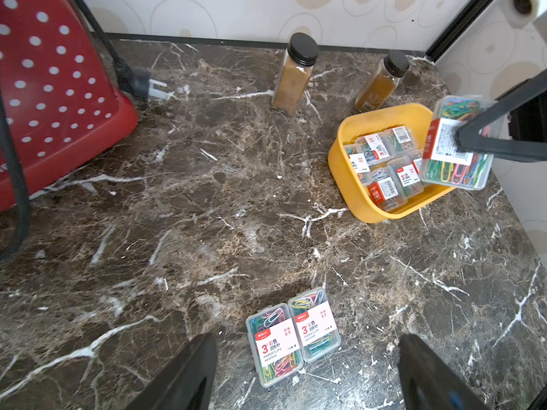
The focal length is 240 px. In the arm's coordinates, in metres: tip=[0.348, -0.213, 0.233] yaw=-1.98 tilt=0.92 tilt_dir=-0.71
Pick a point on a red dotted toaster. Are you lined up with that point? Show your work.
Red dotted toaster: at (71, 115)
Spot straight below the gripper: (238, 327)
Error right in the image ~ -0.181 m
Error up in the image ~ 0.176 m
Image right, in the arm's axes = (cos(yaw), sin(yaw)) = (cos(-1.98), sin(-1.98)) = (-0.398, -0.917)
Image up, in the arm's axes = (-sin(yaw), cos(yaw)) = (0.917, -0.398)
Move = error right * image right + error up * image up = -0.181 * (-0.398, -0.917) + 0.176 * (0.917, -0.398) = (0.233, 0.096) m
New position = tip + move = (0.348, -0.213) + (0.233, 0.096) = (0.581, -0.117) m
Length of the move = sqrt(0.233**2 + 0.096**2) = 0.252 m
Lined up (within 0.02 m)? 0.252 >= 0.02, so no
